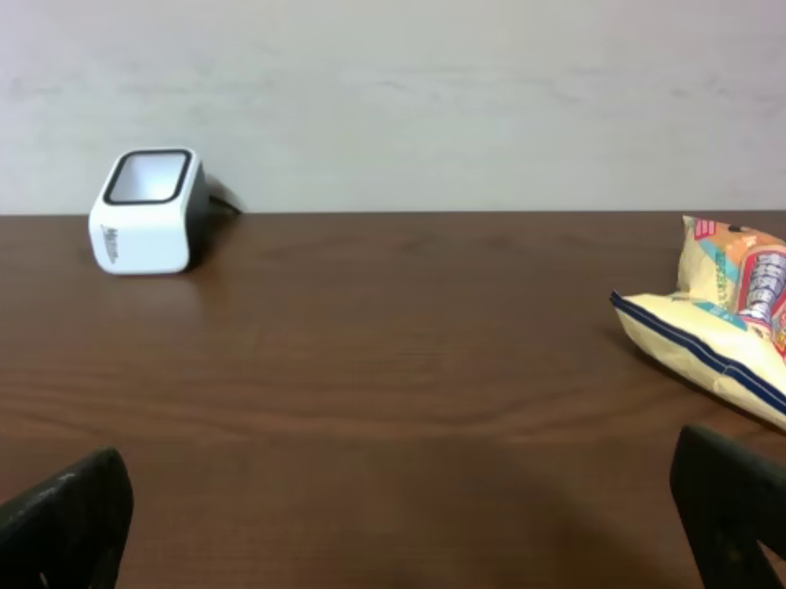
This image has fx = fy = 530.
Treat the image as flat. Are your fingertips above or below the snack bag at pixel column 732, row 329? The fingertips appear below the snack bag at pixel column 732, row 329 in the image.
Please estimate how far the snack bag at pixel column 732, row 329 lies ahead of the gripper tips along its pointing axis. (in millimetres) Ignoring sideways offset, the snack bag at pixel column 732, row 329 is ahead of the fingertips along the tool axis by 215 mm.
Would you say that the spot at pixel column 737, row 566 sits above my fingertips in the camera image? No.
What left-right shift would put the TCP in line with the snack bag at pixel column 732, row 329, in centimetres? Lining my fingers up with the snack bag at pixel column 732, row 329 takes a sideways move of 21.0 cm right.
